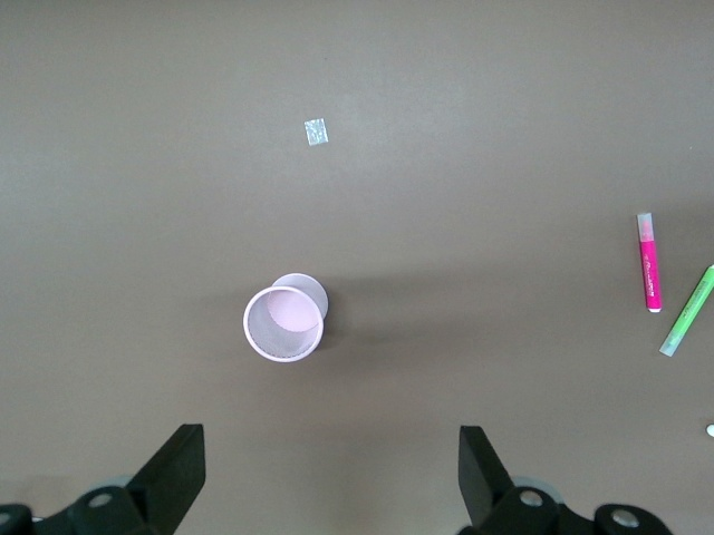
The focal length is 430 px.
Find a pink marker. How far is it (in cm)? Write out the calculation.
Location: (648, 250)
Endpoints: (644, 213), (654, 312)
Size in the image = sqrt((654 - 644)^2 + (312 - 213)^2) = 100 px
Real size ≈ 13.1 cm
Depth = focal length * real size / size in the image = 430 * 13.1 / 100 = 56.3 cm
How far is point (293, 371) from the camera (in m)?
0.602
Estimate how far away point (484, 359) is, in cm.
59.0
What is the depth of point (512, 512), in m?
0.100
